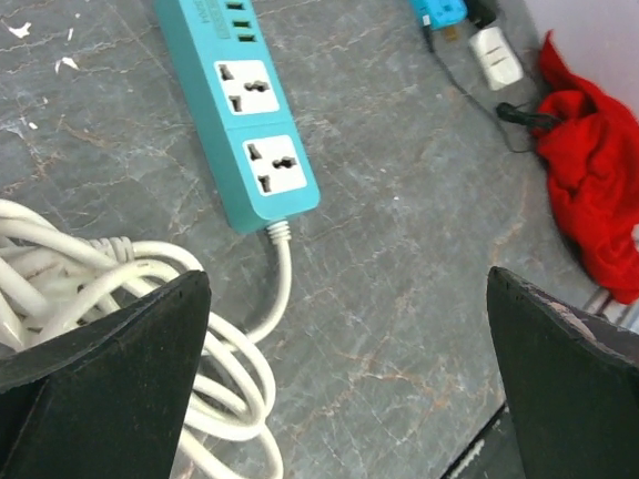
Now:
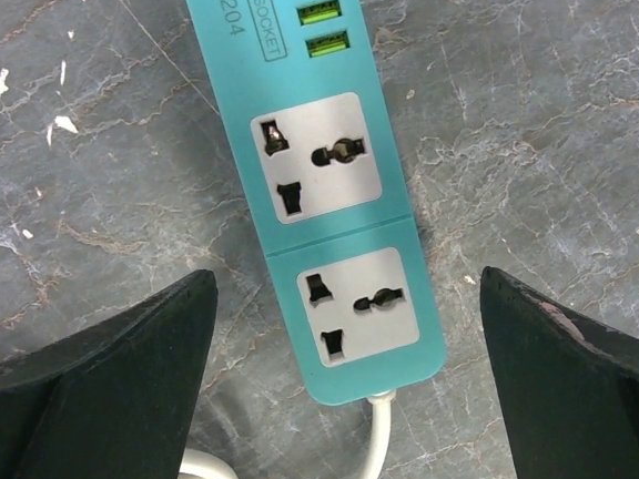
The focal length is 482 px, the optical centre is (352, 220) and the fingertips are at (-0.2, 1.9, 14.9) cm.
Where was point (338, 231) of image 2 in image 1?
[261, 123]
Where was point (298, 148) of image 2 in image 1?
[238, 80]
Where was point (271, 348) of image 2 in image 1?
[207, 220]
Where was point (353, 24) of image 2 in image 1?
[256, 34]
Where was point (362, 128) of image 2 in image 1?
[266, 78]
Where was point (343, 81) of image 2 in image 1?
[256, 55]
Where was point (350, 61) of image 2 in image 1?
[257, 47]
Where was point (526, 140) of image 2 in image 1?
[325, 118]
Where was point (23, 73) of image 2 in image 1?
[42, 28]
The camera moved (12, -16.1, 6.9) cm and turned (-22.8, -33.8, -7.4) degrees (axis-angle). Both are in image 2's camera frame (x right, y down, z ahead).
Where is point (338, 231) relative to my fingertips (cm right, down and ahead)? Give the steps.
In image 1: (261, 123)
Lens distortion: small
Without the rotation = (261, 123) rotated by (22.8, 33.8, 7.4) degrees = (607, -126)
Disparity in y = -126 − 231 = -357 px
Pixels from centre = -126 − 220 = -346 px
Depth = (focal length × move down − pixels from centre × move ahead) / disparity = (482 × (-16.1) − (-346) × 6.9) / (-357) = (-7760.2 − (-2387.4)) / (-357) = -5372.8 / (-357) = 15.0 cm
Right of the camera = (x − centre x) × depth / focal length = (338 − 352) × 15.0 / 482 = -0.4 cm
Down from the camera = (y − centre y) × depth / focal length = (231 − 220) × 15.0 / 482 = 0.3 cm
From the fingertips = (right, down, depth) − fingertips = (-0.4, 0.3, 15.0) − (-0.2, 1.9, 14.9) = (-0.2, -1.6, 0.1) cm
Would closing now pinch that exact spot? maybe
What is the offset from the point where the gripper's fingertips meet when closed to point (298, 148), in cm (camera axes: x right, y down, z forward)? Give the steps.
In image 1: (238, 80)
Lens distortion: small
Without the rotation = (238, 80) rotated by (22.8, 33.8, 7.4) degrees = (586, -189)
Disparity in y = -189 − 148 = -337 px
Pixels from centre = -189 − 220 = -409 px
Depth = (focal length × move down − pixels from centre × move ahead) / disparity = (482 × (-16.1) − (-409) × 6.9) / (-337) = (-7760.2 − (-2822.1)) / (-337) = -4938.1 / (-337) = 14.7 cm
Right of the camera = (x − centre x) × depth / focal length = (298 − 352) × 14.7 / 482 = -1.6 cm
Down from the camera = (y − centre y) × depth / focal length = (148 − 220) × 14.7 / 482 = -2.2 cm
From the fingertips = (right, down, depth) − fingertips = (-1.6, -2.2, 14.7) − (-0.2, 1.9, 14.9) = (-1.4, -4.1, -0.2) cm
Would closing now pinch that exact spot? no
